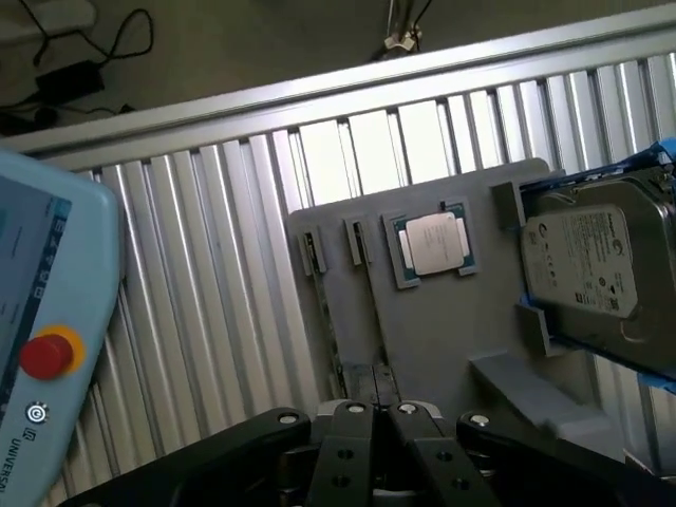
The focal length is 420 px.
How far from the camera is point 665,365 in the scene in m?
0.195

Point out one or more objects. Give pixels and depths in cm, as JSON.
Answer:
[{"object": "grey tray", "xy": [424, 339], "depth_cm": 32.5}]

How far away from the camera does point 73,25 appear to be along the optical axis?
116.8 cm

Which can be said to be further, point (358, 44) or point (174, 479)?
point (358, 44)

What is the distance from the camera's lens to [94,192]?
0.963 feet

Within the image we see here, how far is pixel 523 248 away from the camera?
31.2 centimetres

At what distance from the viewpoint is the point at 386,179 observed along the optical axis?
1.076 ft

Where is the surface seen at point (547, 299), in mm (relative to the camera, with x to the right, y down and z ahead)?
(148, 29, 291)

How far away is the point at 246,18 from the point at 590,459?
4.349 feet

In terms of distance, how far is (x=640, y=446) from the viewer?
1.101 ft

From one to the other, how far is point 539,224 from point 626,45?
0.580 ft

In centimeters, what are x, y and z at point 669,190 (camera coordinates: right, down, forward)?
(14.1, -2.9, 17.5)

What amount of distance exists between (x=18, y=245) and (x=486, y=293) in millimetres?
350

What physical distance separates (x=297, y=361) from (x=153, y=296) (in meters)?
0.127

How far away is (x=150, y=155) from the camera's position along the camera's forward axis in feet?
1.081

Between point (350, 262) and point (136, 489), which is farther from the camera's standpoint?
point (350, 262)

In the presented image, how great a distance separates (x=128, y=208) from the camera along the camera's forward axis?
0.330m

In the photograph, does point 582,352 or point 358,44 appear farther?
point 358,44
